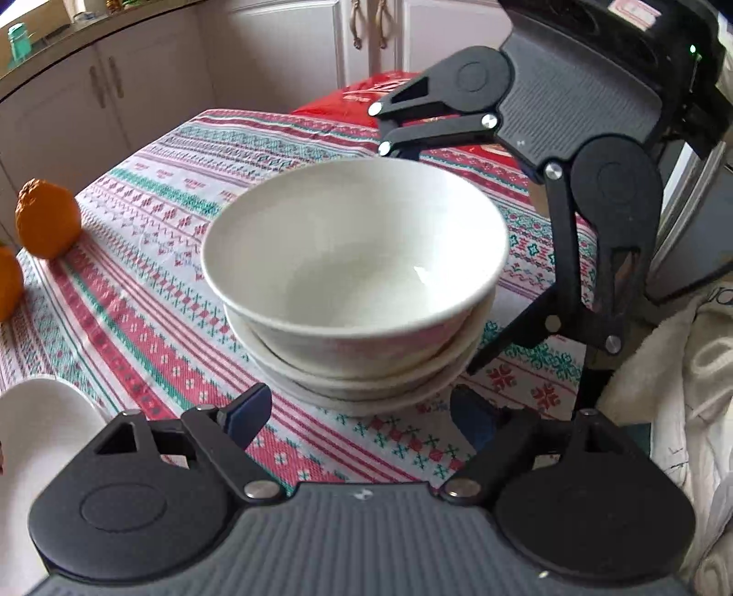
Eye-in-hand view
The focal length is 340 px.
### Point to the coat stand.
This image doesn't seem to have a coat stand in it.

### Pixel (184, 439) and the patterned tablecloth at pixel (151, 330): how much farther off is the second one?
111 millimetres

